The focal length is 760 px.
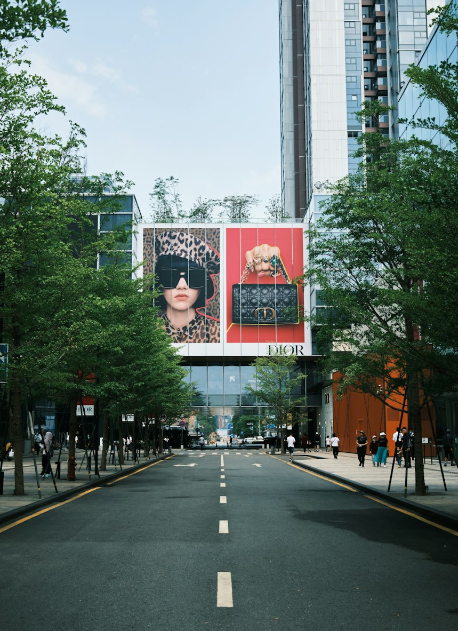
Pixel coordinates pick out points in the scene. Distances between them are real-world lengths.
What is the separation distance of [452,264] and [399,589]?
581 centimetres

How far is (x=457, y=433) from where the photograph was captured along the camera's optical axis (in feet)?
143

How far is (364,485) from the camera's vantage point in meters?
24.0

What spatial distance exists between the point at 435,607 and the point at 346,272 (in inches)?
681

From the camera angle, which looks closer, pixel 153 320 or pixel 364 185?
pixel 364 185

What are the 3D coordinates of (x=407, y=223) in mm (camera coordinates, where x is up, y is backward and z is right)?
(1783, -14799, 3460)

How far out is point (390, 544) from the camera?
11.8 metres

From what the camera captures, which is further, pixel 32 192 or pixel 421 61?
pixel 421 61

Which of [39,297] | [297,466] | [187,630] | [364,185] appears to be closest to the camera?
[187,630]

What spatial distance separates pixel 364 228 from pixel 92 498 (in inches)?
423

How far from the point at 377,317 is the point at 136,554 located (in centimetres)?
1318

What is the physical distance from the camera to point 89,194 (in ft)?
93.3

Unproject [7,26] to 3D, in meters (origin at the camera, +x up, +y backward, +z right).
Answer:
(3.77, -9.86, -2.90)

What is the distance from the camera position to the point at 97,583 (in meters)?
8.65

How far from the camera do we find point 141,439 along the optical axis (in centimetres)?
6555

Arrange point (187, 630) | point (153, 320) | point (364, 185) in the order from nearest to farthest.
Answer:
point (187, 630)
point (364, 185)
point (153, 320)

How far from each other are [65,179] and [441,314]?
42.2 ft

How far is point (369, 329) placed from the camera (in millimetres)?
21405

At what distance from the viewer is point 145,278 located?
3441 centimetres

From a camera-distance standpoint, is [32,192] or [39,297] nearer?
[32,192]

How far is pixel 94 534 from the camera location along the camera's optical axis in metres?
12.7

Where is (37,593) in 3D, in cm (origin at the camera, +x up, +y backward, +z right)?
(-292, -804, -201)

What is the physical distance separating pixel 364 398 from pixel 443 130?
45.1 meters
